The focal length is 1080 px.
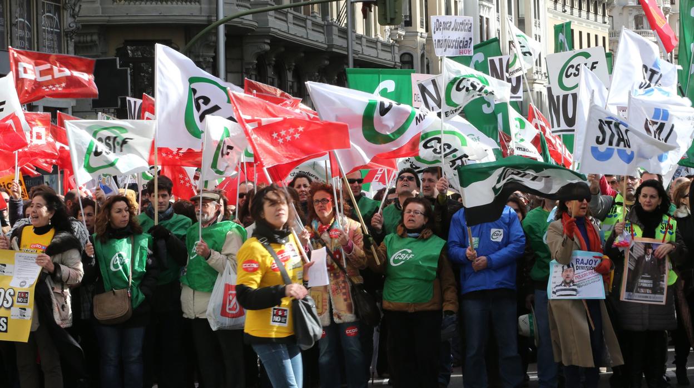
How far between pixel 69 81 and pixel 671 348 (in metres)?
7.05

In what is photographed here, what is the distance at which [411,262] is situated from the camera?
862 centimetres

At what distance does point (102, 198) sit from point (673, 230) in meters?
6.21

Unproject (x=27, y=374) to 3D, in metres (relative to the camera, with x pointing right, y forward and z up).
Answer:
(-2.55, 8.66, -1.45)

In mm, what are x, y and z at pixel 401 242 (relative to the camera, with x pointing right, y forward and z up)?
(436, 8719, -391)

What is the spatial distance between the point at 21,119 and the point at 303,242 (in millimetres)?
3633

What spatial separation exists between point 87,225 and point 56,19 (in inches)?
627

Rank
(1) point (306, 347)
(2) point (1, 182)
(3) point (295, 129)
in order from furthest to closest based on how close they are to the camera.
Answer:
(2) point (1, 182), (3) point (295, 129), (1) point (306, 347)

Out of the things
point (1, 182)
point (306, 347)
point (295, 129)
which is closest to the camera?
point (306, 347)

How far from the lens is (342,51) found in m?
35.2

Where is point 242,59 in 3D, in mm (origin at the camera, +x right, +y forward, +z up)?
(-2984, 30875, 3839)

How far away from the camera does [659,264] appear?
8984mm

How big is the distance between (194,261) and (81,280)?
92cm

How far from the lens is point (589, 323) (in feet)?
28.8

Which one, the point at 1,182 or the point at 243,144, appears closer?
the point at 243,144

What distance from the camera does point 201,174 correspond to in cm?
869

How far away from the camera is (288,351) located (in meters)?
6.85

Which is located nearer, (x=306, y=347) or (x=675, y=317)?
(x=306, y=347)

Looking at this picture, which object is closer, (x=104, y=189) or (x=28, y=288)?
(x=28, y=288)

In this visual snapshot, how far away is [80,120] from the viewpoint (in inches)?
376

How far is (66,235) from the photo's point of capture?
8.59 meters

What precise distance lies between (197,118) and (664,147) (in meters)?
4.18

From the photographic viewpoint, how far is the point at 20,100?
10812mm
